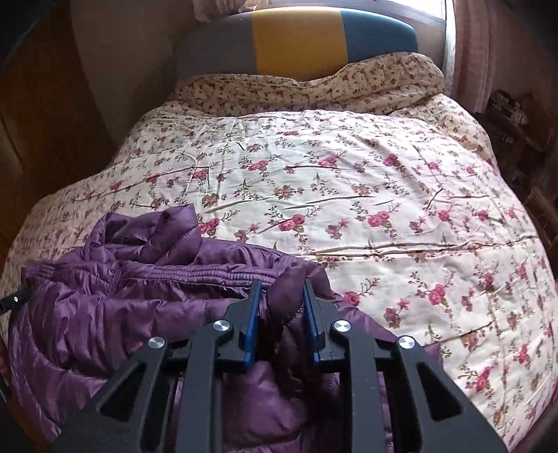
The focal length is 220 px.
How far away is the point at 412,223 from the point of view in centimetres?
21.0

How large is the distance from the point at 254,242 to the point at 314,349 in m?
0.161

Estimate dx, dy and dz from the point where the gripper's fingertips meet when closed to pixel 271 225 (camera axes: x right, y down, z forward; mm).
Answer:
(-7, -46, 105)

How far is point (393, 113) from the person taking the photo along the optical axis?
0.635m

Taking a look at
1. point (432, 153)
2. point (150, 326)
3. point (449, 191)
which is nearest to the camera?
point (150, 326)

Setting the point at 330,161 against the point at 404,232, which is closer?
the point at 404,232

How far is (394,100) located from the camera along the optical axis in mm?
626

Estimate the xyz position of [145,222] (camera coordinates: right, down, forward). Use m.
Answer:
(-0.160, -0.014, 0.229)

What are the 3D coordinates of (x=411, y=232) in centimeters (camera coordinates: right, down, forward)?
(14.6, -0.1, 20.4)

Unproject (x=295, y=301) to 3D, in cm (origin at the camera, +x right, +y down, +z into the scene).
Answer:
(0.9, 3.4, 10.4)

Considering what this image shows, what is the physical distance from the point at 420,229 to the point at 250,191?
0.211 metres

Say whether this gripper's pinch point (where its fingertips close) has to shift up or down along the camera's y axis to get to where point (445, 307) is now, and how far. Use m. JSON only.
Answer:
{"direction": "down", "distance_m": 0.033}

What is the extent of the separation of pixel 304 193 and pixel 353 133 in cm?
16.9

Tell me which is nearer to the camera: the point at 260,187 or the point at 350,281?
the point at 350,281

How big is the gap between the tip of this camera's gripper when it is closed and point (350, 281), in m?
0.082

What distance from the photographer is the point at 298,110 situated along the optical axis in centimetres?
71.6

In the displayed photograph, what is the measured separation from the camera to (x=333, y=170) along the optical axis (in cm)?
27.6

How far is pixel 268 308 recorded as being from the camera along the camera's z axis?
0.354 feet

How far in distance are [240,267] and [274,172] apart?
0.564ft

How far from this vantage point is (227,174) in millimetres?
294

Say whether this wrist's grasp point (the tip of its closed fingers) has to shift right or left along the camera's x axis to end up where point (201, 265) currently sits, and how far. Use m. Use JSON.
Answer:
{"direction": "left", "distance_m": 0.058}

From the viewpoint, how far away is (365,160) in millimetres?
279

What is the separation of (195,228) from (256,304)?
121 mm

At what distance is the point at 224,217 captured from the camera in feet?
0.813

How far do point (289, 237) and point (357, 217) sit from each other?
0.079m

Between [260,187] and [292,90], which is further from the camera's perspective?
[292,90]

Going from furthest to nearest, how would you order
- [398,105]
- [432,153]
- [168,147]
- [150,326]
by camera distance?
[398,105]
[168,147]
[432,153]
[150,326]
